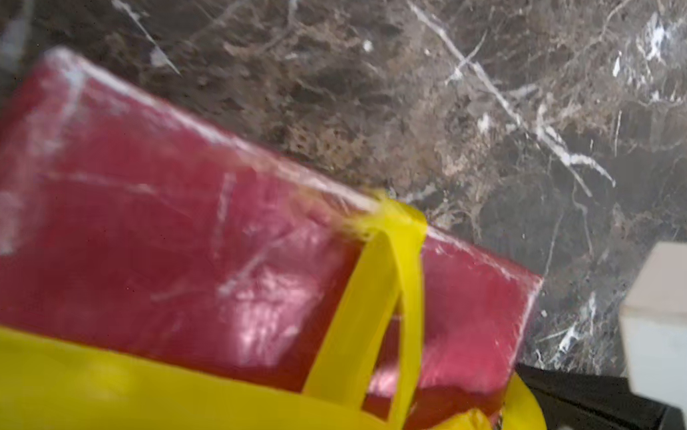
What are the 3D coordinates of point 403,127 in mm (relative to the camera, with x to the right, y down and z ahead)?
(27, -36, 194)

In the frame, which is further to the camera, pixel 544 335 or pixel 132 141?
pixel 544 335

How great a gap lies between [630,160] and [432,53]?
0.545 feet

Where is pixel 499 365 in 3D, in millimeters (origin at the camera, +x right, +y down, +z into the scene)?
(47, 42, 127)

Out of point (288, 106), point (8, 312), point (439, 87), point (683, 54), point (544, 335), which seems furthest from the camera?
point (683, 54)

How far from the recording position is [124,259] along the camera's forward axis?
9.0 cm

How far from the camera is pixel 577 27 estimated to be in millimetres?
230

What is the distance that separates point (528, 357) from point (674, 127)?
7.59 inches

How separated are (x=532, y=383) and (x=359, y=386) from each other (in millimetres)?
101

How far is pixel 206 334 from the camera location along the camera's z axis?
0.10 metres

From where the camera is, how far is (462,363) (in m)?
0.12

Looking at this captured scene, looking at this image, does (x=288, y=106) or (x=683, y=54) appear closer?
(x=288, y=106)

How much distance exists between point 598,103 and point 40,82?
0.849 feet

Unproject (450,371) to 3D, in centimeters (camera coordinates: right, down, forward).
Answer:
(3.0, 4.1, 12.0)

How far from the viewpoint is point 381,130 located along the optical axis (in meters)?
0.19

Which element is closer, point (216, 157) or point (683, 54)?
point (216, 157)

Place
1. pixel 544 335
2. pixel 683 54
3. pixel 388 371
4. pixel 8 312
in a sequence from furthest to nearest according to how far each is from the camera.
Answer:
pixel 683 54 > pixel 544 335 > pixel 388 371 > pixel 8 312

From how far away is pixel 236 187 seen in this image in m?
0.10

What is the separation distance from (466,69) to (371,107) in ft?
0.17

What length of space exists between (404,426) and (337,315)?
0.04 meters

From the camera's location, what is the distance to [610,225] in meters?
0.26

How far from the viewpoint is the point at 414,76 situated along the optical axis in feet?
0.64

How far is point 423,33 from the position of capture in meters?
0.19
